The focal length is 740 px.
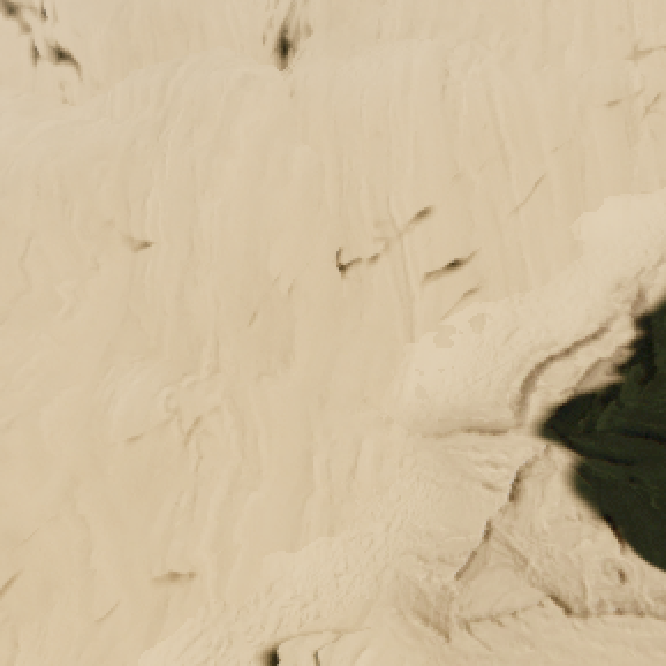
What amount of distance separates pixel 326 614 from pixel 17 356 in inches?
509

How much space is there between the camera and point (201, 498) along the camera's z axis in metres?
25.7

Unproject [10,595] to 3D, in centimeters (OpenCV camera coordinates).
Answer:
(-998, 804, 2259)

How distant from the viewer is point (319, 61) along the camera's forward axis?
33.2m

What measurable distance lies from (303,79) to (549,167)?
11365 mm

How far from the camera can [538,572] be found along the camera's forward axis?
23.8 m

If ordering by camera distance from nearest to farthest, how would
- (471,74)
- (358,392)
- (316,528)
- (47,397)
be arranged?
(47,397) → (316,528) → (358,392) → (471,74)

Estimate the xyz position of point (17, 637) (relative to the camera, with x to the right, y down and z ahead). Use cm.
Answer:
(-973, 924, 2268)

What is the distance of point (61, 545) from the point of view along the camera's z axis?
23.3 meters

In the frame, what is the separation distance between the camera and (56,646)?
912 inches

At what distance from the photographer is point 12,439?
22.5 metres

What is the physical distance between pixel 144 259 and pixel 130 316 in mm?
2312

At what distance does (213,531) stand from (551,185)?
20.9 m

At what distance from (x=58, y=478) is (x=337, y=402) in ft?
34.6

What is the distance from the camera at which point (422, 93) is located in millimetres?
30562

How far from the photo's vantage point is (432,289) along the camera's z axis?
32.4 metres

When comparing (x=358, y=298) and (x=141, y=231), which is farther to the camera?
(x=358, y=298)

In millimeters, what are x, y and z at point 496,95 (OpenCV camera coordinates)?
(6595, -9952, 31363)

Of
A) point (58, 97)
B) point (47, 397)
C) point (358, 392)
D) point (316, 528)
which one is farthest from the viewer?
point (58, 97)

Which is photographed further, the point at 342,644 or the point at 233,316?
the point at 233,316

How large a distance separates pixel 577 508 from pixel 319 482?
26.1 ft

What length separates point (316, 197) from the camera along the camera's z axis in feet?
95.9

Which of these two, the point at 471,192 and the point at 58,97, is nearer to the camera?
the point at 471,192
